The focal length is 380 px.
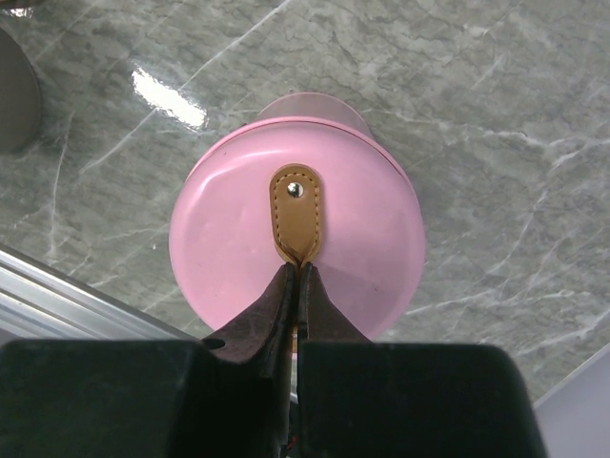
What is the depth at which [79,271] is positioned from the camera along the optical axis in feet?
1.131

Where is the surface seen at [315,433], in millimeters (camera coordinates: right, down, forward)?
(0, 16, 29)

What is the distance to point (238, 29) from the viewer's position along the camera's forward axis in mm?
260

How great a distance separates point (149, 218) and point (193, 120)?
3.73 inches

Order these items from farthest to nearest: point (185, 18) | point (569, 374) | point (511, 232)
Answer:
point (569, 374) → point (511, 232) → point (185, 18)

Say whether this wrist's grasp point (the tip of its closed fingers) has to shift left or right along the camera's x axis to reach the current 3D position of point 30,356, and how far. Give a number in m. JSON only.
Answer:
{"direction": "left", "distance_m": 0.020}

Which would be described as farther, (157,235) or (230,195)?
(157,235)

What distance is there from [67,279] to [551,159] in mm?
434

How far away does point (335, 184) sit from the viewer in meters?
0.138

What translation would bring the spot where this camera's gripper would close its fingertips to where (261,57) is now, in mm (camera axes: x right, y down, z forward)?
(-31, -139, 118)

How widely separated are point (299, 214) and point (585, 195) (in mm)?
283

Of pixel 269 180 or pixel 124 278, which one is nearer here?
pixel 269 180

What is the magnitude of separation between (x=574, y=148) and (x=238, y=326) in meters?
0.311

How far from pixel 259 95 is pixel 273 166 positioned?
0.163m

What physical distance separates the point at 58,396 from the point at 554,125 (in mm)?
337

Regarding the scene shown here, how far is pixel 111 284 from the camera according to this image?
13.78 inches

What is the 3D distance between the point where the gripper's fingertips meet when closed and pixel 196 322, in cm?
25.4

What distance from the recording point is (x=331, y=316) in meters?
0.093

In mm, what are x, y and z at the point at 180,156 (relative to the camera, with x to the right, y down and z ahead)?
(-105, -57, 298)

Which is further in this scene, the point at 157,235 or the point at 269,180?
the point at 157,235

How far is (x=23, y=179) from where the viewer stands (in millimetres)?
309

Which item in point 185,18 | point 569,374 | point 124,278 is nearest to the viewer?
point 185,18

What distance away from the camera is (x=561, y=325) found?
0.359 meters

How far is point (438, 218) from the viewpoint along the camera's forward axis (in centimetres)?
31.6

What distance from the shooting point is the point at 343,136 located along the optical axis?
5.43 inches

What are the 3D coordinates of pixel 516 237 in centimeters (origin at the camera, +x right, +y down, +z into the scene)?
(17.6, 0.9, 32.1)

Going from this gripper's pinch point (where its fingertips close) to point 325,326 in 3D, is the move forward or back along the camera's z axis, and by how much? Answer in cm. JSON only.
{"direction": "back", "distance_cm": 6.4}
